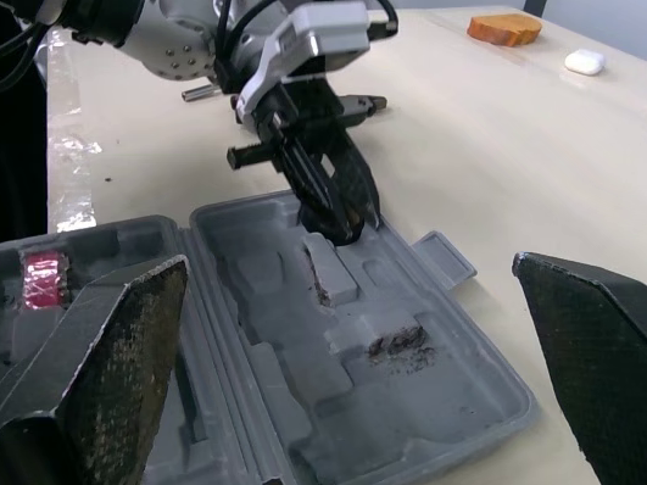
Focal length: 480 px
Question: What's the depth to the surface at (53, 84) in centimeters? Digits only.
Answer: 49.9

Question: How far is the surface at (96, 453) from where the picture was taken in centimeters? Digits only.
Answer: 6.0

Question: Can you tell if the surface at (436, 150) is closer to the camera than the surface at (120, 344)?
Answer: nope

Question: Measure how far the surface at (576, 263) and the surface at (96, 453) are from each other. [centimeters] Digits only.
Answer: 8.3

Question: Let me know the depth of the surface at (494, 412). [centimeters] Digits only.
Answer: 22.0

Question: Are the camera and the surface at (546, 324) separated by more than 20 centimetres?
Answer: nope

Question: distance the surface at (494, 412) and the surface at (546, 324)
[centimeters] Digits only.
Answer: 14.7

